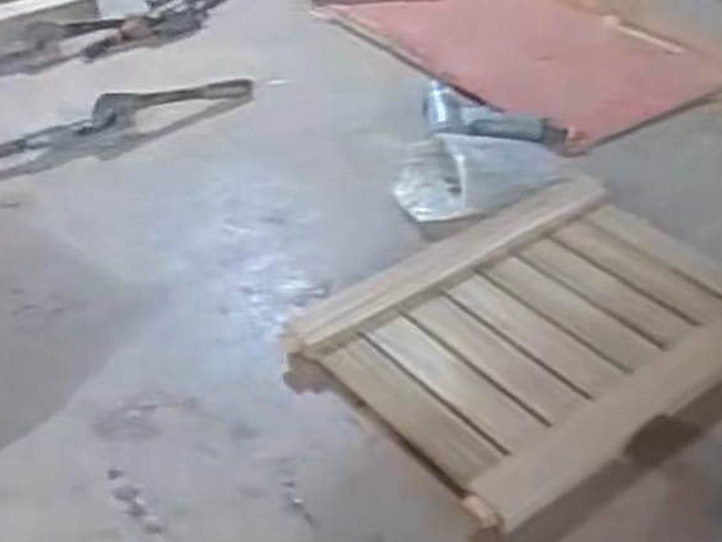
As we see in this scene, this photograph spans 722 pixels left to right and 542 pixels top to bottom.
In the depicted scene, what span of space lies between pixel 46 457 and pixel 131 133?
61.2 cm

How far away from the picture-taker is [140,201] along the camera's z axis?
3.974ft

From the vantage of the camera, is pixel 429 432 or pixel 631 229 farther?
pixel 631 229

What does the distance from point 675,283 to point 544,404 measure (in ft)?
0.74

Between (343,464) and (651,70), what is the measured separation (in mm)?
876

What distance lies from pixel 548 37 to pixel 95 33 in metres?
0.75

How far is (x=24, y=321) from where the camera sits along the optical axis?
41.62 inches

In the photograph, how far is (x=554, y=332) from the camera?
93.2cm

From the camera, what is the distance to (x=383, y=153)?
122.8 cm

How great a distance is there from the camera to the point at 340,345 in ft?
3.05

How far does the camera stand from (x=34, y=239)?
1165 mm

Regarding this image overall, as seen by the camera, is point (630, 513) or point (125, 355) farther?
point (125, 355)

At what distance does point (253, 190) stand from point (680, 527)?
651 mm

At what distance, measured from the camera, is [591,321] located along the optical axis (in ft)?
3.08

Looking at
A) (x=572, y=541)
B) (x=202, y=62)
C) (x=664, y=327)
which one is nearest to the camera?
(x=572, y=541)

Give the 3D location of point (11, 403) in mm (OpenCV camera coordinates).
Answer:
(-343, 130, 944)

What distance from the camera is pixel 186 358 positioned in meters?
0.96

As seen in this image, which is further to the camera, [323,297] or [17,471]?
[323,297]

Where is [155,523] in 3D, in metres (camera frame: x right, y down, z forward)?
(-0.168, 0.207, 0.789)

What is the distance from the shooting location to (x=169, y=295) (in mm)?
1056

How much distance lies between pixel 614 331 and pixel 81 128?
2.611ft

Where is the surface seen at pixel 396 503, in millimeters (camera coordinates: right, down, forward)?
(29, 188, 783)

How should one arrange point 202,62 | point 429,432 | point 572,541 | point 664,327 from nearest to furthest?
point 572,541
point 429,432
point 664,327
point 202,62
